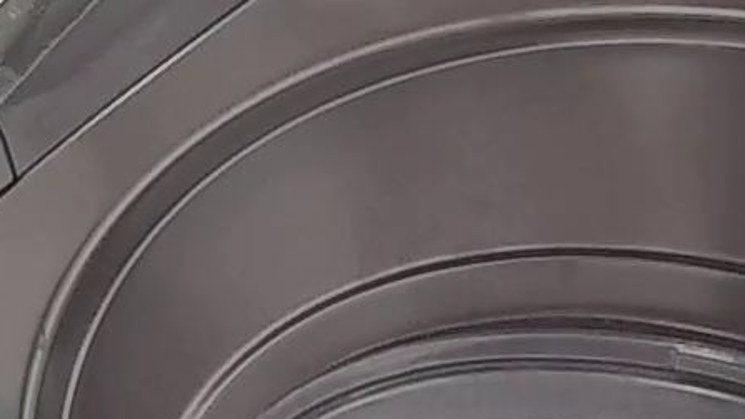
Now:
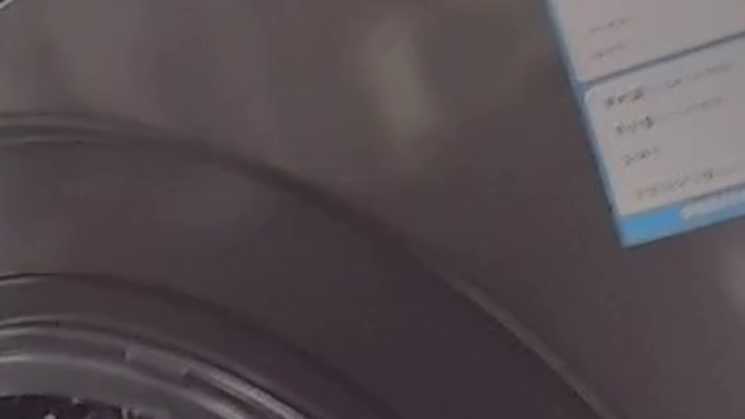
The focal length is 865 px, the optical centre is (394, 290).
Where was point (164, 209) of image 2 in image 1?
out of view
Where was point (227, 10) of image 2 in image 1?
out of view
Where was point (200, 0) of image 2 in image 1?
out of view
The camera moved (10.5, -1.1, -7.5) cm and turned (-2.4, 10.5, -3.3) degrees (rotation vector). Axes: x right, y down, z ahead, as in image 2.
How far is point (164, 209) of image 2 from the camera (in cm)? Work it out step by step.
Same point in image 1: out of view, so can't triangulate
Depth by eye: about 24.0 cm
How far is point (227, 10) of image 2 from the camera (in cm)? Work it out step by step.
Same point in image 1: out of view, so can't triangulate
Depth by eye: about 20.8 cm
